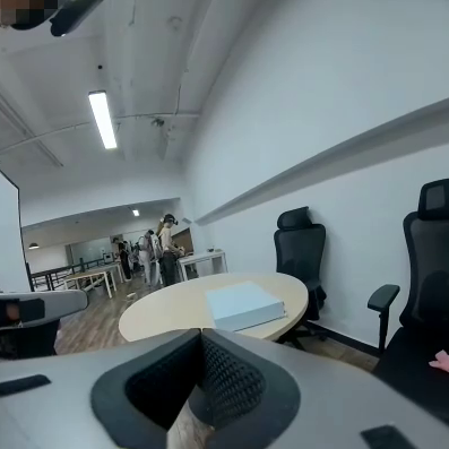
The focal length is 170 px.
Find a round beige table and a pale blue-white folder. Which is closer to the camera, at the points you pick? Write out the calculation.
Round beige table: at (174, 311), depth ≈ 78.6 cm
Pale blue-white folder: at (243, 304), depth ≈ 58.4 cm
Comparison: 58.4 < 78.6
Closer to the camera: pale blue-white folder
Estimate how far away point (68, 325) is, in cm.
241.8
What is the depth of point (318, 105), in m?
0.778
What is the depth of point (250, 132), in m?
1.447
